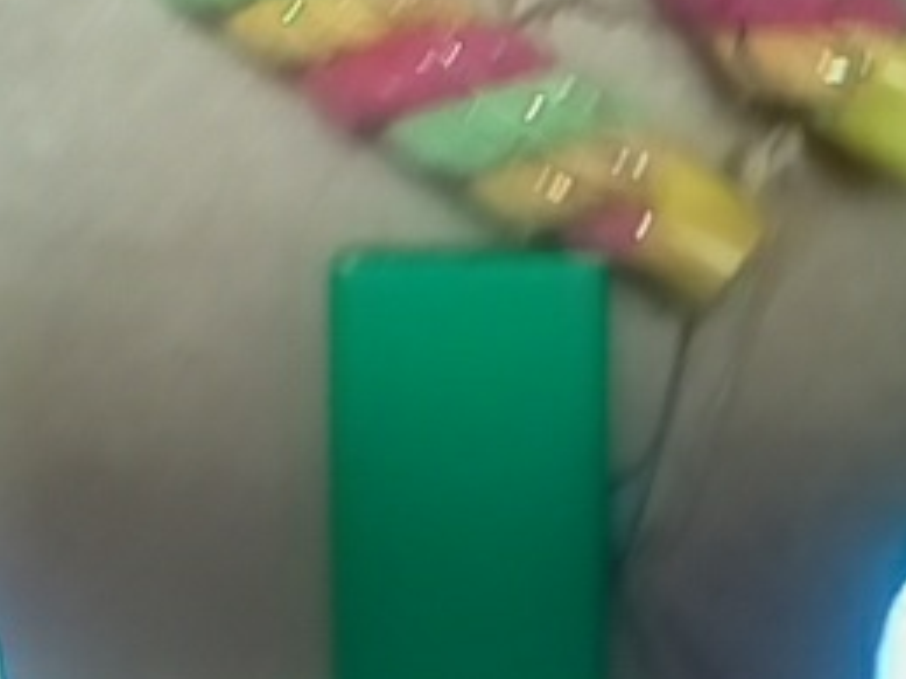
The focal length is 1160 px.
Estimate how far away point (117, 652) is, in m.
0.134
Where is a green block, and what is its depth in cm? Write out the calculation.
Pixel: (470, 533)
Edge pixels: (330, 542), (610, 542)
Size in the image = 610 - 330 = 280 px
Real size ~ 2.9 cm
Distance from the camera = focal length * real size / size in the image = 1160 * 2.9 / 280 = 12.0 cm
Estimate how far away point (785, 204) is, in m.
0.129
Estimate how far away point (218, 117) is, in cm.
13.2
